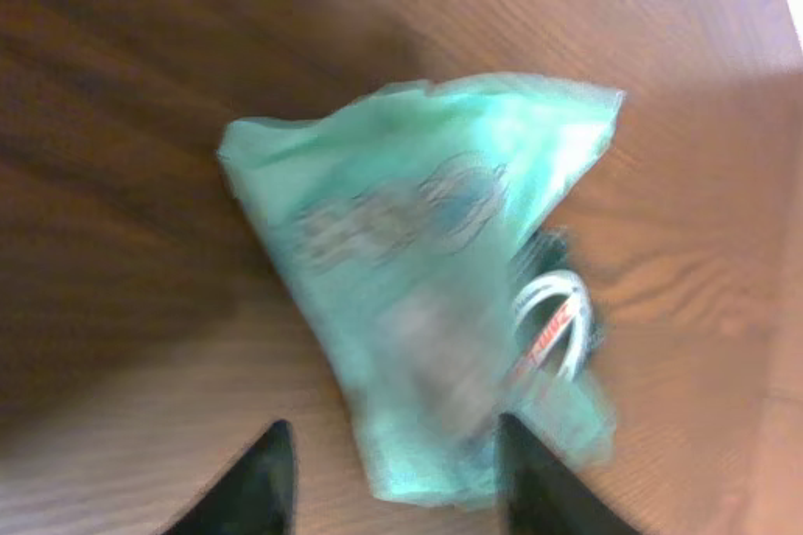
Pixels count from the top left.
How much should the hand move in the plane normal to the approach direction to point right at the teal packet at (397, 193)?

right: 0.2 centimetres; up: 3.8 centimetres

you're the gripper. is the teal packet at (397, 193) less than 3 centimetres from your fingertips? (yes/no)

no

